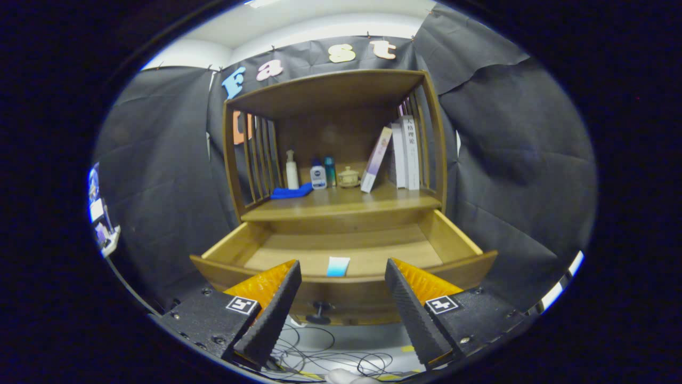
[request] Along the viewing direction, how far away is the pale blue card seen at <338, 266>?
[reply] Along the camera's viewing axis, the pale blue card seen at <338, 266> is 34.2 centimeters out.
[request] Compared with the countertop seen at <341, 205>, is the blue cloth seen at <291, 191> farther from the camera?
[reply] yes
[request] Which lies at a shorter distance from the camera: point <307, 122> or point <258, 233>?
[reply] When point <307, 122> and point <258, 233> are compared by distance to the camera, the closer is point <258, 233>.
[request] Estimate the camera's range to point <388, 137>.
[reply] The camera is separated from point <388, 137> by 49.8 centimeters.
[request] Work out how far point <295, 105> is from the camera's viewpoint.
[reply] The depth of point <295, 105> is 50.6 centimeters.
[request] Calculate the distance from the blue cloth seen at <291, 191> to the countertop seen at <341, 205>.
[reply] Straight-line distance, the blue cloth seen at <291, 191> to the countertop seen at <341, 205>: 24.2 centimeters.
